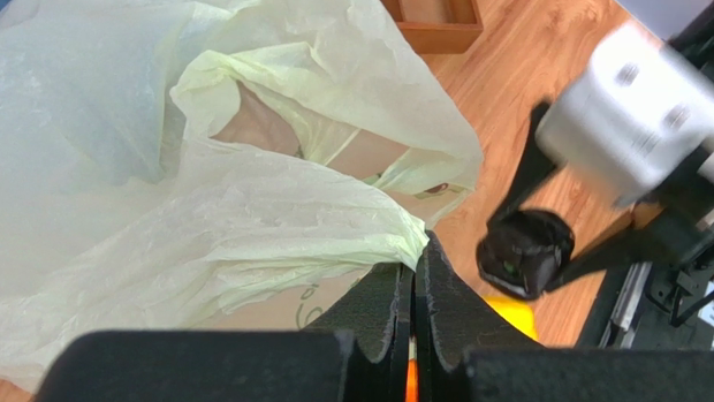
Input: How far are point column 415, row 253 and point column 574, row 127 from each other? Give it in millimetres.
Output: Straight line: 74mm.
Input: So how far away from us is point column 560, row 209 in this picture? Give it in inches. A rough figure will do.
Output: Approximately 21in.
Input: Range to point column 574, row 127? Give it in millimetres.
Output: About 154mm.
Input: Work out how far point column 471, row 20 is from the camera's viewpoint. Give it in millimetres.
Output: I'd estimate 512mm.
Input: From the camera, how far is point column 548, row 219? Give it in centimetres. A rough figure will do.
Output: That's 29cm.
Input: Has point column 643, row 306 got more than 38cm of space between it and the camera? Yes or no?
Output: yes
